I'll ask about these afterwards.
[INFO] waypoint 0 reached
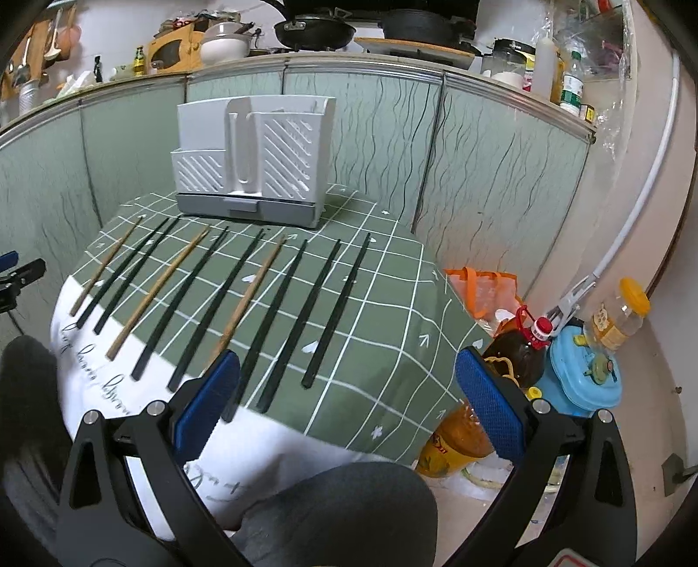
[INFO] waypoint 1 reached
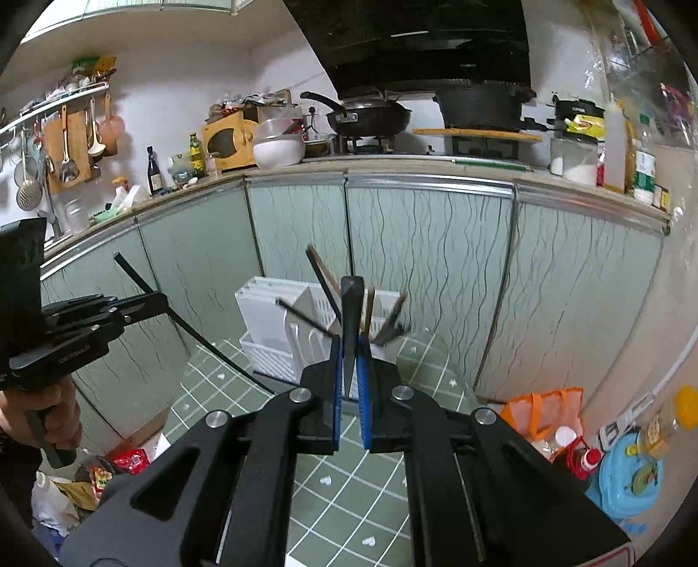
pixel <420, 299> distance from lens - 0.750 m.
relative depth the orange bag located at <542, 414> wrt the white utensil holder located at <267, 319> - 0.099 m.
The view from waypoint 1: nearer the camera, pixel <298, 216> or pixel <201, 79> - Pixel <298, 216>.
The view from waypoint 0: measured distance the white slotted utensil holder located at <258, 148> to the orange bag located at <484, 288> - 0.618 m.
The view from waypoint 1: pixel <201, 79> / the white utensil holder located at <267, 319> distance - 1.546 m.
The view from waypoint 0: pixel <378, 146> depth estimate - 0.665 m.
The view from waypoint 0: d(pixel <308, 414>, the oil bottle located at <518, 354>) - 0.494 m.
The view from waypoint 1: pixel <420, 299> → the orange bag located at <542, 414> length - 0.485 m.
